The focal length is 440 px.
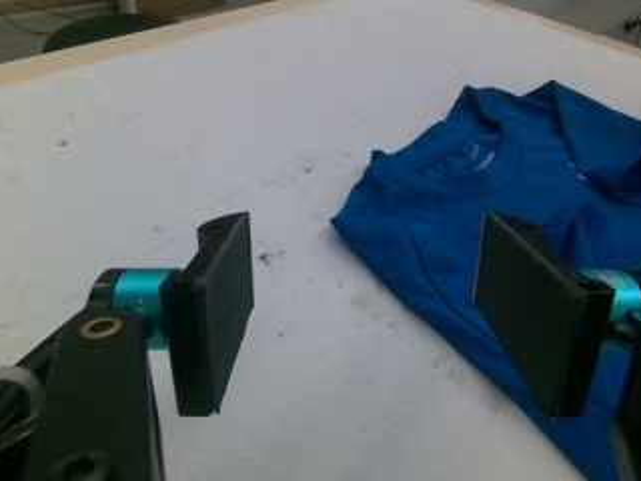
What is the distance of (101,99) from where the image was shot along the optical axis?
30.5 centimetres

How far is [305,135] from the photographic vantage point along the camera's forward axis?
0.295 m

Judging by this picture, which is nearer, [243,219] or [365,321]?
[243,219]

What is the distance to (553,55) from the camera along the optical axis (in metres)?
0.444

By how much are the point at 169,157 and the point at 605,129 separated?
318mm

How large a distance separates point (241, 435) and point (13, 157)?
0.215 metres

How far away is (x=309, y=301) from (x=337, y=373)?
3.7 cm

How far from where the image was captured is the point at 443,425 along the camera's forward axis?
163 millimetres

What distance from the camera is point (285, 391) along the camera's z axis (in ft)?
0.548

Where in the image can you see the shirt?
[603, 201]

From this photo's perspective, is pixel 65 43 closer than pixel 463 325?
No

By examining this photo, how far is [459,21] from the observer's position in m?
0.490

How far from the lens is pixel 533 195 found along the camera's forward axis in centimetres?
26.5

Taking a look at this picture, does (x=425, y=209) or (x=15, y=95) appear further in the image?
(x=15, y=95)

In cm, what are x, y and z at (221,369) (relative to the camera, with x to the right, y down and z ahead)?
(-1.9, 2.5, 8.4)

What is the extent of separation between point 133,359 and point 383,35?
0.447 m

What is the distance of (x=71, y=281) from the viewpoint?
0.638 ft

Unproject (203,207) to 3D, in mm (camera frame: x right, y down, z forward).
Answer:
(-63, -18, 235)
